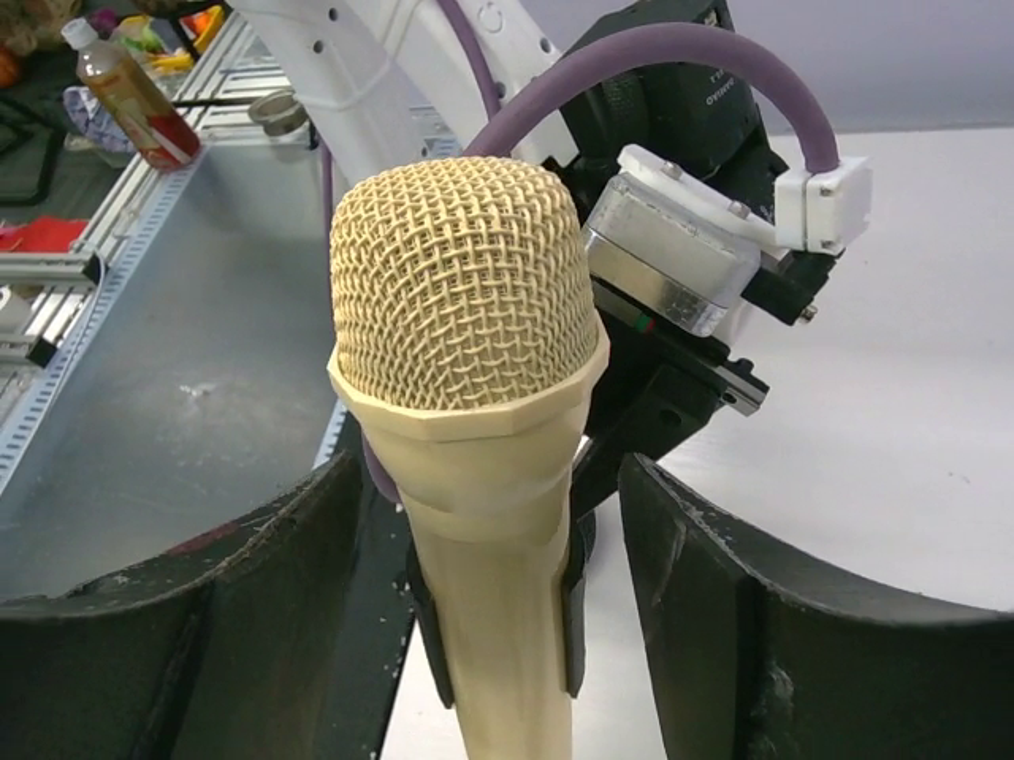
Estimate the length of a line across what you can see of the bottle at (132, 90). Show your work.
Real span ≈ 6.5 cm
Edge pixels: (106, 112), (148, 78)
Span in the image = √((148 - 106)² + (112 - 78)²) = 54 px
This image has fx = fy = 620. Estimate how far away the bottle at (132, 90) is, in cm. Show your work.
Depth = focal length × real span / span in the image = 620 × 6.5 / 54 = 74.6 cm
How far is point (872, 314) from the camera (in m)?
0.517
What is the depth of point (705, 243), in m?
0.145
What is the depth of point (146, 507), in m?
0.570
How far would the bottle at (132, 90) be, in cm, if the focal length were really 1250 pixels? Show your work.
Depth = focal length × real span / span in the image = 1250 × 6.5 / 54 = 150.5 cm
